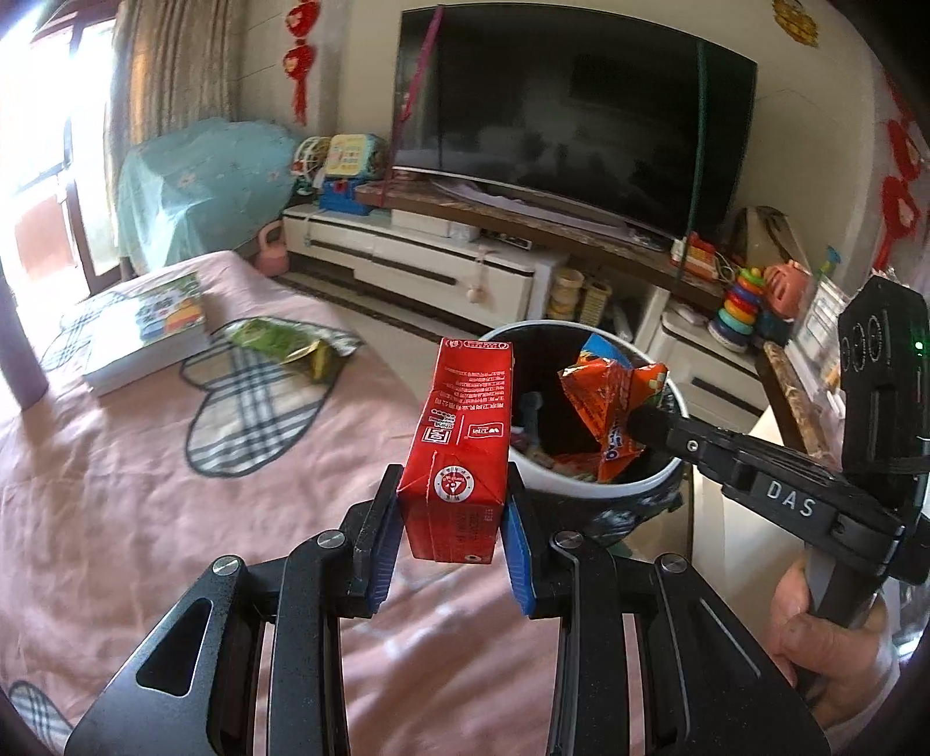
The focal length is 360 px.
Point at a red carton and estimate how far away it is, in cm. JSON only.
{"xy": [453, 484], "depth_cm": 9.8}
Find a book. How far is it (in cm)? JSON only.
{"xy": [153, 329], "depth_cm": 28.5}
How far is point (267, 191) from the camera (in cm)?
128.0
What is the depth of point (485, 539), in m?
0.106
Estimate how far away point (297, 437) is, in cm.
24.5
